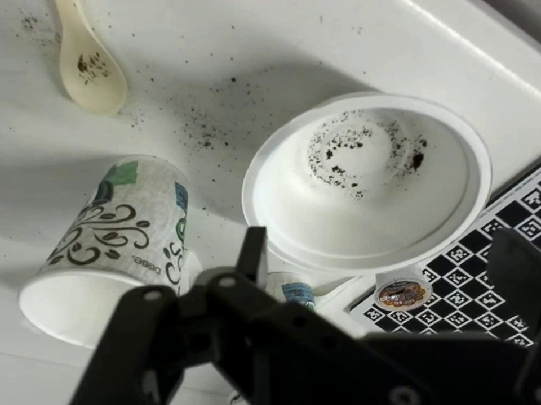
Between the pale spoon at (93, 79) and the surface at (527, 158), what's the distance (cm)? Number only.
30.4

Is the camera closer to the surface at (1, 211) than to the pale spoon at (93, 79)? Reply YES or NO.
NO

Estimate how far from the lens the surface at (195, 90) is. (Unit: cm) Number only.
26.7

